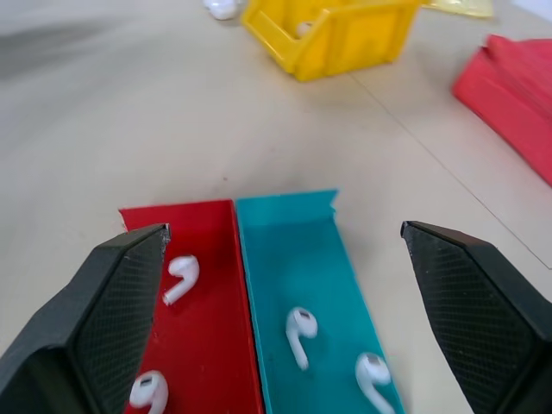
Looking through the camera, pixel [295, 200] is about 246mm away.
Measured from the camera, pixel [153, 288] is 89mm away.
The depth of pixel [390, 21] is 378mm.
